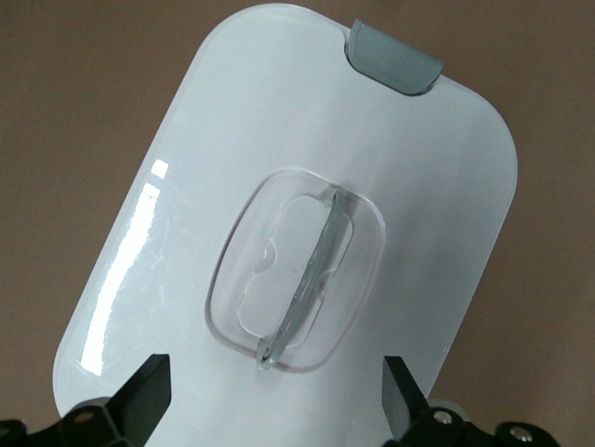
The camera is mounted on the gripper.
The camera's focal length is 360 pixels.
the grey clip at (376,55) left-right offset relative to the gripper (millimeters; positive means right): +59
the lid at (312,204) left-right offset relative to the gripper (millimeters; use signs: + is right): +18
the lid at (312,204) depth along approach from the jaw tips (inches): 2.9
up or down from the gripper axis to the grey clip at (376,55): up
